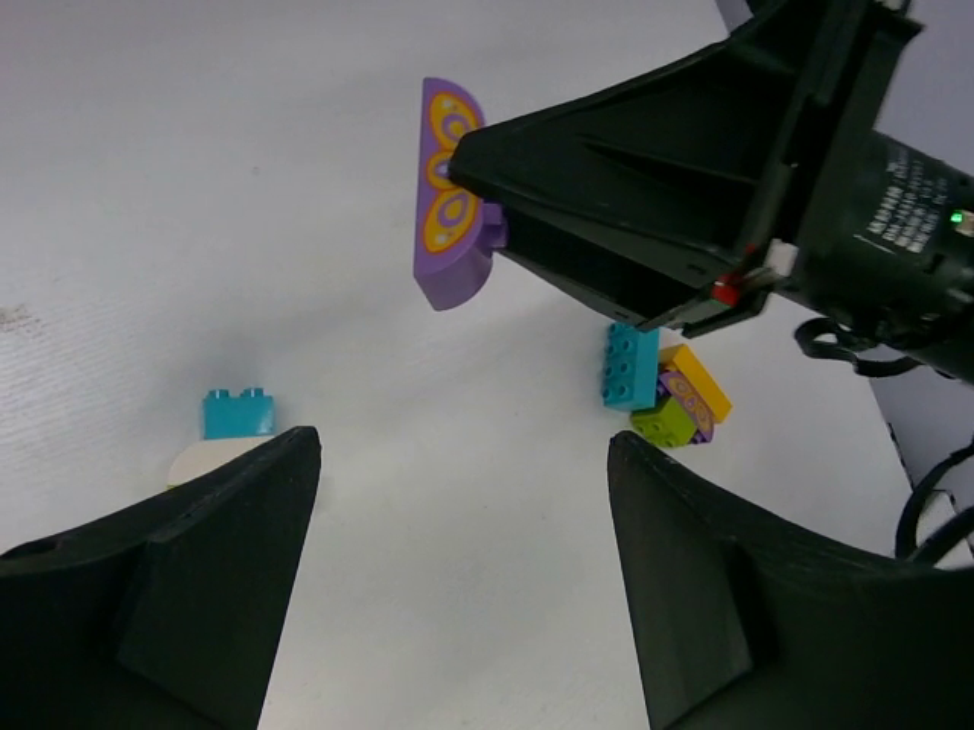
Operator: If this scene were split into depth-ordered layers for compositing, would the layer for the green brick near (667, 426) sit below the layer for the purple lego near (461, 228)?
Robot: Yes
Operator: Reading the image from its left edge, does the green brick near (667, 426) come later than the purple lego near (461, 228)?
Robot: Yes
Operator: Which way would a fan aimed from the purple lego near (461, 228) at the green brick near (667, 426) push the air, right or left as seen by the camera?
Robot: Right
Operator: Suppose the green brick near (667, 426) and the purple lego near (461, 228) were shifted, keeping their distances from the camera, so it looked straight through both. Which would be in front, the purple lego near (461, 228) or the green brick near (667, 426)?
Robot: The purple lego
